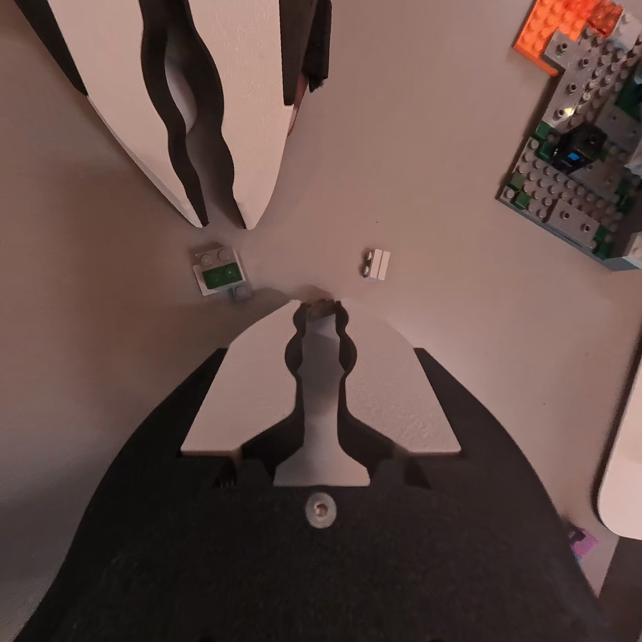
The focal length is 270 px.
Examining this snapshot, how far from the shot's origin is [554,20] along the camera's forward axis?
155mm

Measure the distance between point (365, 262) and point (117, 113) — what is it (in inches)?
4.81

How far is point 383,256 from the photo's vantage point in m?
0.149

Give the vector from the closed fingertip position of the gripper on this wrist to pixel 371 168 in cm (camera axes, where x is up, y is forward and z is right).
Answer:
(7.8, 0.9, 2.9)

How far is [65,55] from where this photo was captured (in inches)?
3.40

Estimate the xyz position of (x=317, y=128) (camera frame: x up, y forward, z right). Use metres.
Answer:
(0.106, 0.148, -0.002)

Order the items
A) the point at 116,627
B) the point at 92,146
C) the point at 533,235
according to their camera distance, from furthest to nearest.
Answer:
the point at 533,235 → the point at 92,146 → the point at 116,627

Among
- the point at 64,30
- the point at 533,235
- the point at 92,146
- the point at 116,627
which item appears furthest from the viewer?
the point at 533,235

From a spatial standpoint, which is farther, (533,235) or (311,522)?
(533,235)

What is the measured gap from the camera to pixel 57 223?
0.443 ft

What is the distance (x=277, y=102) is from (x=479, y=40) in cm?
15.0

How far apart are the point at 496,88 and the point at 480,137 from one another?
0.030 m

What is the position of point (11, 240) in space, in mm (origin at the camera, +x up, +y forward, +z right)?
(39, 133, -153)

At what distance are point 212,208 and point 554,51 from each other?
0.703 feet

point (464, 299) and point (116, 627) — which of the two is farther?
point (464, 299)

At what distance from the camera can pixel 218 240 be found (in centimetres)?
14.5

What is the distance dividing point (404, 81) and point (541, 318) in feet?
0.540

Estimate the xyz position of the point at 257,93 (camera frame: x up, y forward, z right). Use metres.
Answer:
(0.078, 0.092, -0.022)

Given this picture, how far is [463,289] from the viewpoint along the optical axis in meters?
0.165

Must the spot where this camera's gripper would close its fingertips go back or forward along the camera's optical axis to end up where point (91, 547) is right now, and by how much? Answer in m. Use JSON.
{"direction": "back", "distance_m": 0.096}

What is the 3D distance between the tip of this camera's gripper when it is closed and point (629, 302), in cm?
20.8

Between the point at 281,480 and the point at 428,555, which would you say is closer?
the point at 428,555

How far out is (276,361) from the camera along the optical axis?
89 millimetres

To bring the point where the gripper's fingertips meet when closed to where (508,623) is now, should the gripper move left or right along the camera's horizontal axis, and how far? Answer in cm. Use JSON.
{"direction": "right", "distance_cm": 2.6}

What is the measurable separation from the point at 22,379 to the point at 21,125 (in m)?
0.125

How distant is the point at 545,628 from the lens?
1.47 inches

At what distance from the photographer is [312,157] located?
0.149 m
